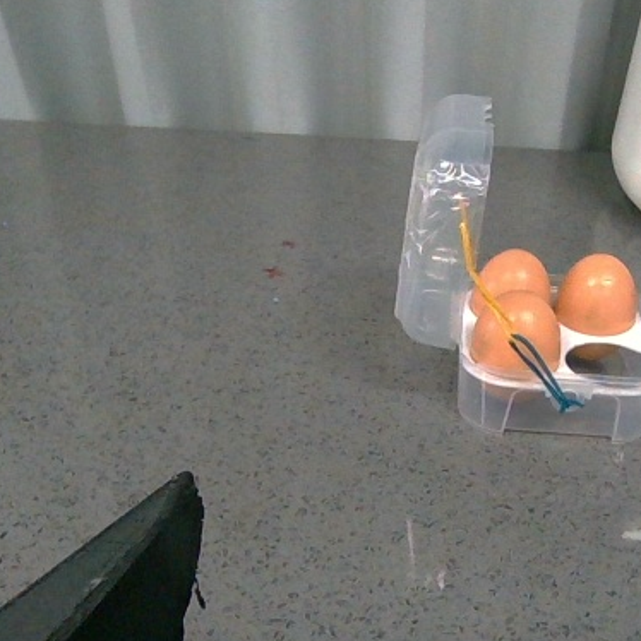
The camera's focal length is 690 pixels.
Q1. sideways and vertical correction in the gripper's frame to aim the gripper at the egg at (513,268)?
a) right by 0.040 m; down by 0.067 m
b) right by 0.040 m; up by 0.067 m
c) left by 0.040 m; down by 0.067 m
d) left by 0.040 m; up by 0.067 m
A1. a) right by 0.040 m; down by 0.067 m

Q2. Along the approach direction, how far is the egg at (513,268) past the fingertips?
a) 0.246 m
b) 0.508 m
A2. a) 0.246 m

